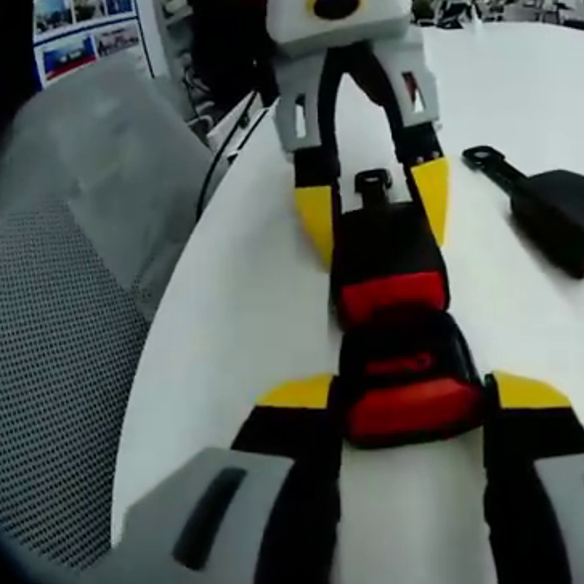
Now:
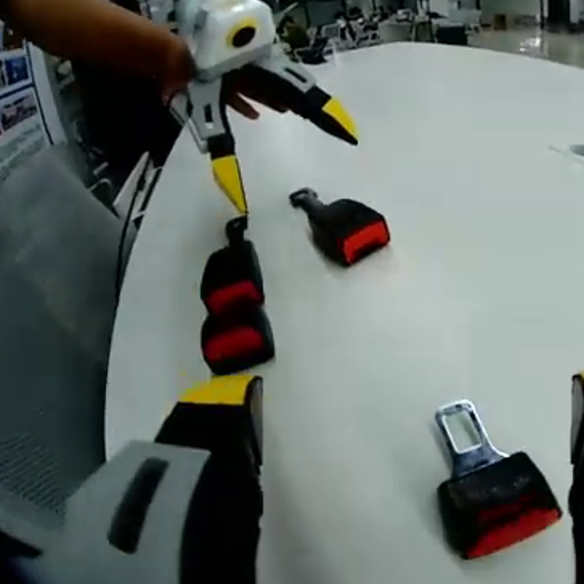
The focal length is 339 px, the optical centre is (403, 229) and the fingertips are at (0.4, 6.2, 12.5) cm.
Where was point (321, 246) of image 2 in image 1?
[531, 233]
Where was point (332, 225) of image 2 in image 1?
[570, 213]
